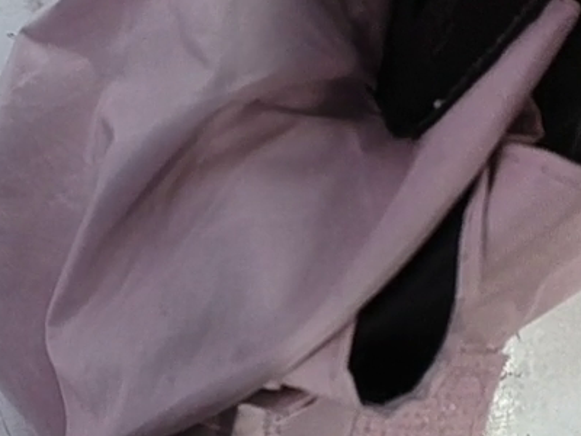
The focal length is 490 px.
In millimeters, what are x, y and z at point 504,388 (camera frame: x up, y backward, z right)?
(-41, -104, 50)

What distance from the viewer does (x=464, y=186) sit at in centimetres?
4.4

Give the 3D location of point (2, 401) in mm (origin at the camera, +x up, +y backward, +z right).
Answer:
(-50, -110, -77)

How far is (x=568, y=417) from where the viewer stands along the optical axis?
4.03 inches

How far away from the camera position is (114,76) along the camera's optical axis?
0.195ft

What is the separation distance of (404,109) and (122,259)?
0.137 feet

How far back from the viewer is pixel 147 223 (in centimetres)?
6.1

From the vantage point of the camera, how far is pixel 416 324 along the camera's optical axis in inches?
1.79

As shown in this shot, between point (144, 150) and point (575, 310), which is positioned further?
point (575, 310)

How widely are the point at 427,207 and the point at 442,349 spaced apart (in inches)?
0.55

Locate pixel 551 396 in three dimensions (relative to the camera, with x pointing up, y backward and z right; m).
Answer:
(-0.044, -0.103, 0.063)

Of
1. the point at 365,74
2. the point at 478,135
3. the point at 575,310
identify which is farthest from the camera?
the point at 575,310

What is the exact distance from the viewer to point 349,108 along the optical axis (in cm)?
6.4

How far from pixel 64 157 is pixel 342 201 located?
1.56 inches

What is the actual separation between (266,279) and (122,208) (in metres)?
0.022

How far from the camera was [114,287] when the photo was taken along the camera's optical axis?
62mm

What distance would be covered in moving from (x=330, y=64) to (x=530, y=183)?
3.0 centimetres

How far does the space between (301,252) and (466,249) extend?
1.7 centimetres

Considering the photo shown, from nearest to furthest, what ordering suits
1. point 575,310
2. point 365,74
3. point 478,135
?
1. point 478,135
2. point 365,74
3. point 575,310

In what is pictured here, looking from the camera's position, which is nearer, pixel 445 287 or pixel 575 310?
pixel 445 287

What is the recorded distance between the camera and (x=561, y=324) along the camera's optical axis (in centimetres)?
10.4

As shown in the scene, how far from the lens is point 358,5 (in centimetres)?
6.4

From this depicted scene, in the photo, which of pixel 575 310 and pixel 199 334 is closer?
pixel 199 334
